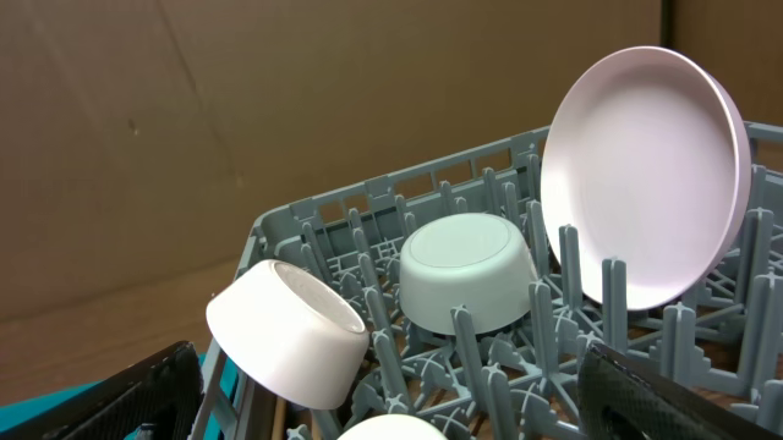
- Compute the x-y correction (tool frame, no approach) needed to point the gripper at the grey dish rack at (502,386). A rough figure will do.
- right by 6 centimeters, down by 9 centimeters
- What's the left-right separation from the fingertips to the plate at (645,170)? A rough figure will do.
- right by 19 centimeters
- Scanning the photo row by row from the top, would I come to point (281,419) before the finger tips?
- no
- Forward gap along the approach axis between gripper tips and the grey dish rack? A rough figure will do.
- roughly 8 centimeters
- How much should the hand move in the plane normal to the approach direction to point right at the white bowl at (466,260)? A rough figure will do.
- right by 6 centimeters, down by 7 centimeters
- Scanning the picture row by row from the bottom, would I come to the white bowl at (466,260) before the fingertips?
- no
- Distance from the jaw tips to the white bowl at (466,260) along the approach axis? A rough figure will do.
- roughly 18 centimeters
